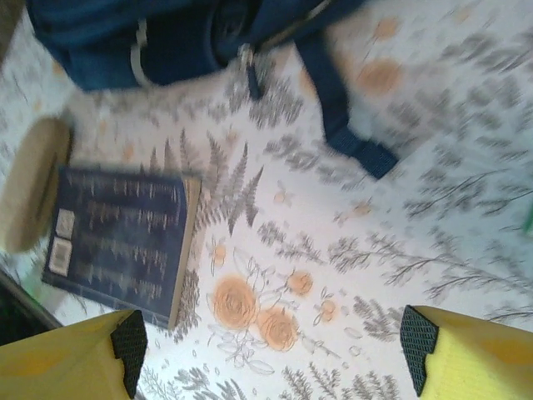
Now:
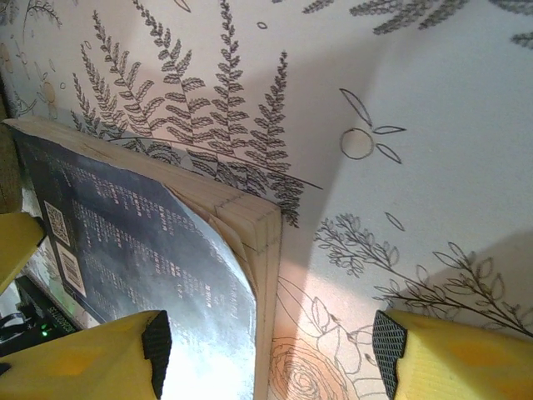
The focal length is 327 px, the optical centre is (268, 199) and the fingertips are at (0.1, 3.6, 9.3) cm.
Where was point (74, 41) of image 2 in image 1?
[163, 135]
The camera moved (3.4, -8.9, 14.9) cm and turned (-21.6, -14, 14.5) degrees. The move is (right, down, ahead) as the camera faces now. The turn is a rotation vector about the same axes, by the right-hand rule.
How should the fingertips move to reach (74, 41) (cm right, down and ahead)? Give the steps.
Match in image 1: (163, 135)
Lens distortion: small
Without the rotation = (163, 135) rotated by (21.6, 14, -14.5) degrees = (208, 21)
Shift in x = 208 − 74 = 134 px
Pixels from centre = 208 − 268 = -60 px
Depth = (focal length × move right − pixels from centre × move ahead) ÷ shift = (327 × 3.4 − (-60) × 14.9) ÷ 134 = (1111.8 − (-894)) ÷ 134 = 2005.8 ÷ 134 = 15.0 cm
Right of the camera ≈ -9.1 cm
Down from the camera ≈ -7.3 cm
Offset = (right, down, depth) − fingertips = (-9.1, -7.3, 15.0) − (0.1, 3.6, 9.3) = (-9.2, -10.9, 5.7) cm
If I closed now, would that point be between the fingertips? no
